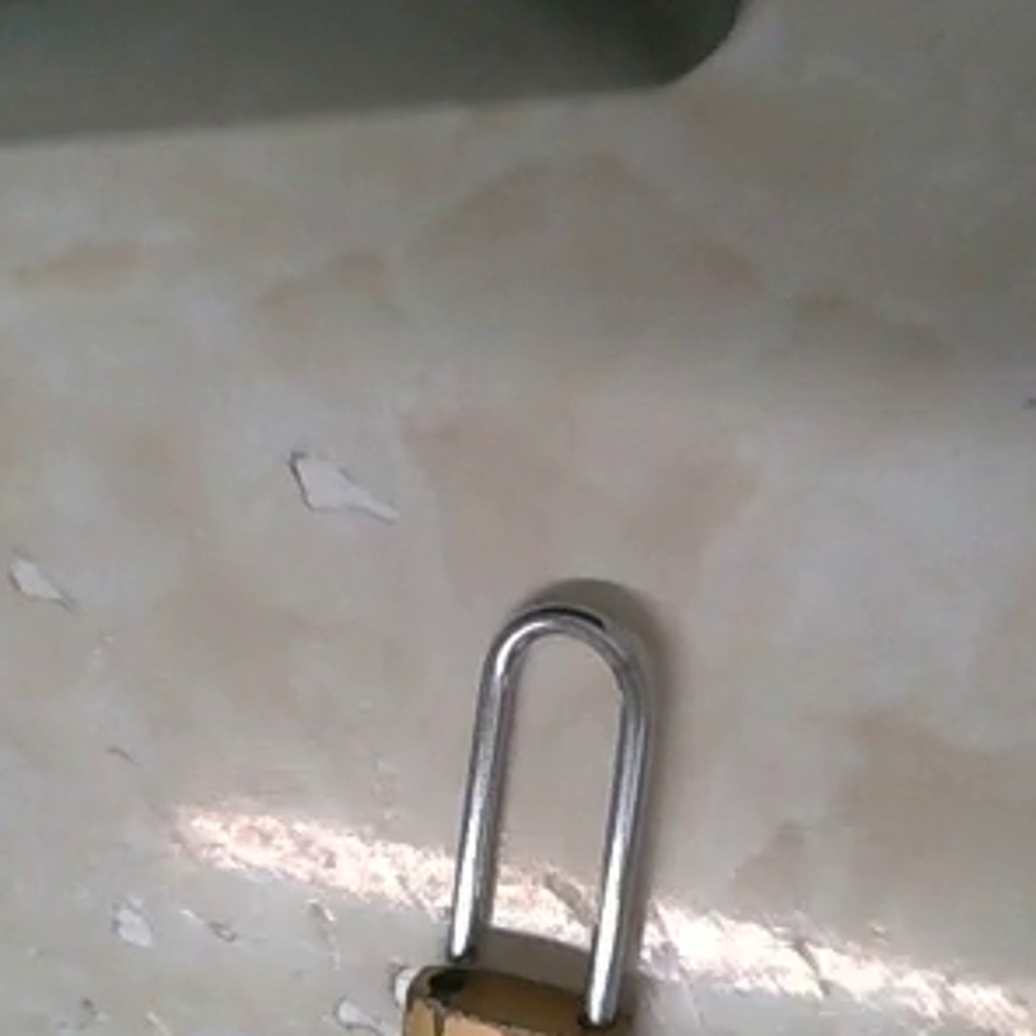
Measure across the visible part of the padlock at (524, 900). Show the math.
True size ≈ 2.6 cm
Edge pixels: (456, 890), (639, 919)
Size in pixels = √((639 - 456)² + (919 - 890)²) = 185 px
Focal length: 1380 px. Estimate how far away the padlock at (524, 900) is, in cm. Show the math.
Distance from the camera = focal length · true size / size in pixels = 1380 · 2.6 / 185 = 19.4 cm
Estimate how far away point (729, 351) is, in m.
0.162
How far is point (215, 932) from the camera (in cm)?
20.5
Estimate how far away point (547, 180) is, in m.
0.166
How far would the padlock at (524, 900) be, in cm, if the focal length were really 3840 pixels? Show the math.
Distance from the camera = focal length · true size / size in pixels = 3840 · 2.6 / 185 = 54.0 cm
